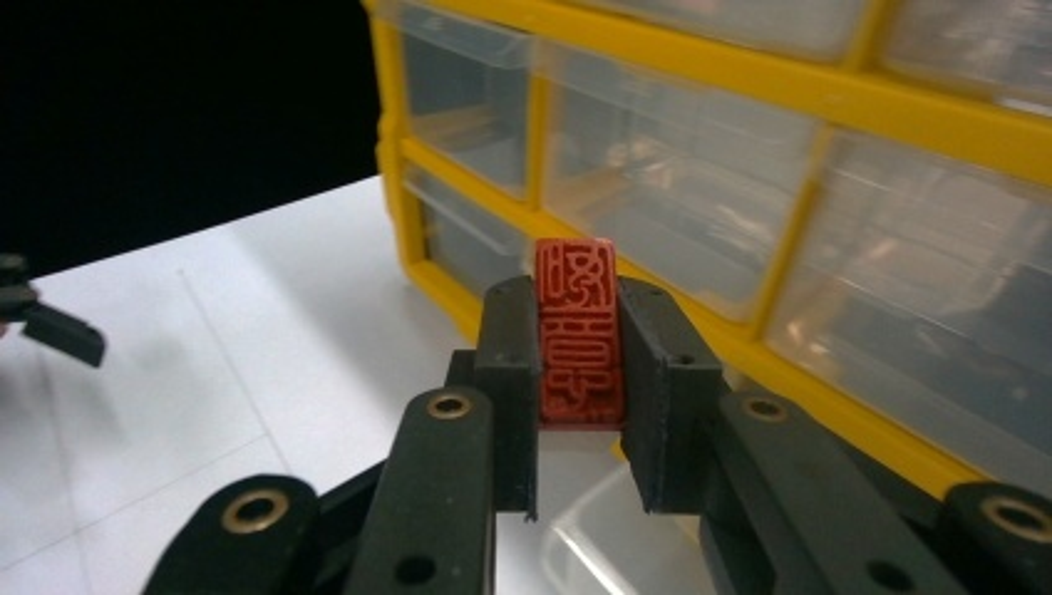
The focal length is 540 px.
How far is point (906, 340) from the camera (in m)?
0.16
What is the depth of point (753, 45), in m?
0.16
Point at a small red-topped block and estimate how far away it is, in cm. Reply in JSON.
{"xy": [581, 397], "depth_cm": 9.3}
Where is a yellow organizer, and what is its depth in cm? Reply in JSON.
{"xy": [810, 179], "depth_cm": 15.7}
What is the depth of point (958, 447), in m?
0.16
